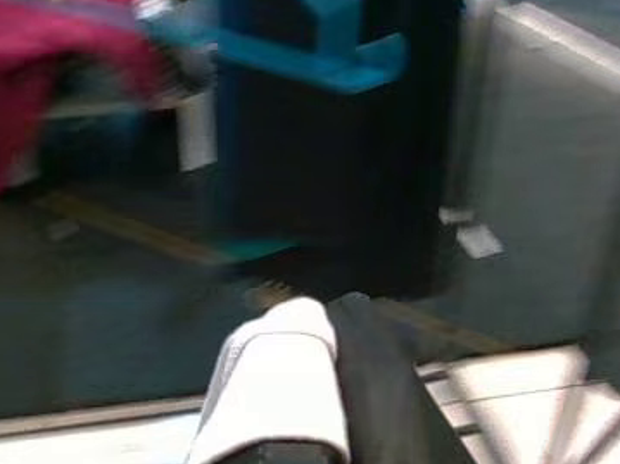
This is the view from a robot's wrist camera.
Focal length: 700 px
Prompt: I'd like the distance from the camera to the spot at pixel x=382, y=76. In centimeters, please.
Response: About 44.5 centimeters

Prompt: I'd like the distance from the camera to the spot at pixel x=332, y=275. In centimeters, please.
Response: About 53.5 centimeters

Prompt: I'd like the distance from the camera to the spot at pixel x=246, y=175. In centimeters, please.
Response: About 49.0 centimeters

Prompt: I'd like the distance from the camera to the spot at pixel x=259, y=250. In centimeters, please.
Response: About 52.1 centimeters

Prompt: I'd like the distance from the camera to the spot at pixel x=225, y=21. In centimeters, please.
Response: About 44.0 centimeters

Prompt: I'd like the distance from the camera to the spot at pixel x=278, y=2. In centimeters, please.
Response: About 43.3 centimeters

